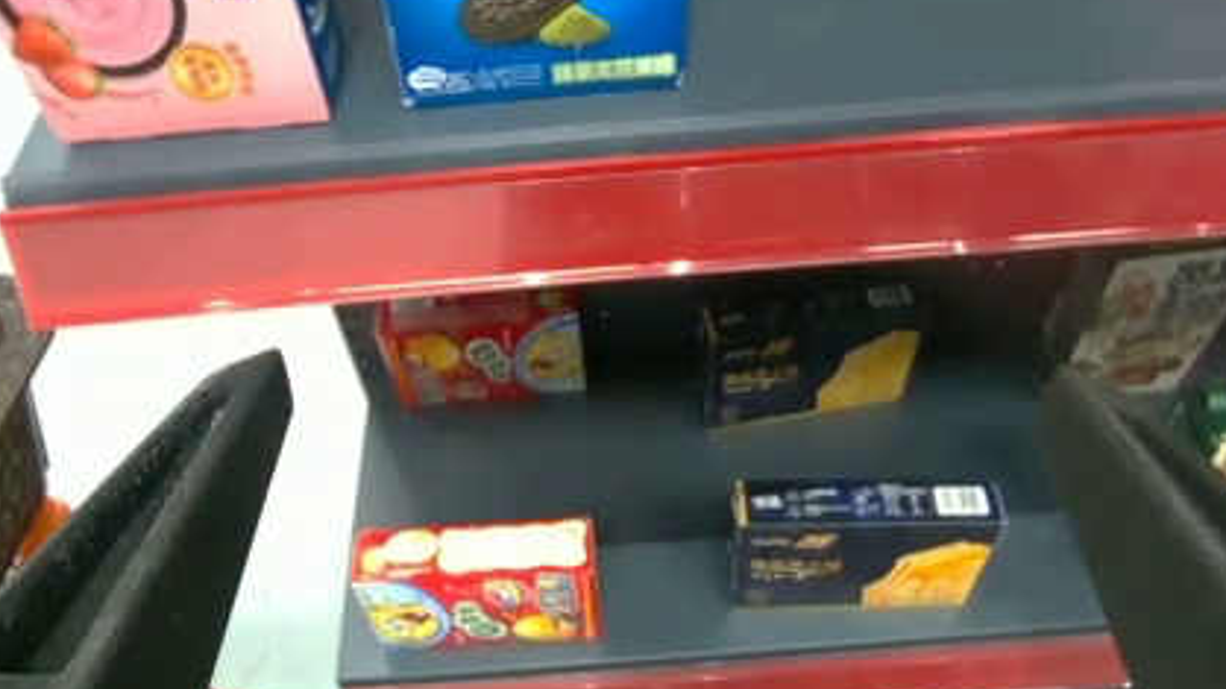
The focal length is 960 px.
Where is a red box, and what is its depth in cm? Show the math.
Location: (476, 579)
Edges: (356, 590), (596, 578)
Span in pixels = sqrt((596 - 356)**2 + (590 - 578)**2) = 240 px
Actual span ~ 16.6 cm
Depth = focal length * actual span / span in pixels = 960 * 16.6 / 240 = 66.4 cm
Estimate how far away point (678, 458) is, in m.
0.80
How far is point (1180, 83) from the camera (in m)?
0.31
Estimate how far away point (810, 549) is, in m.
0.65
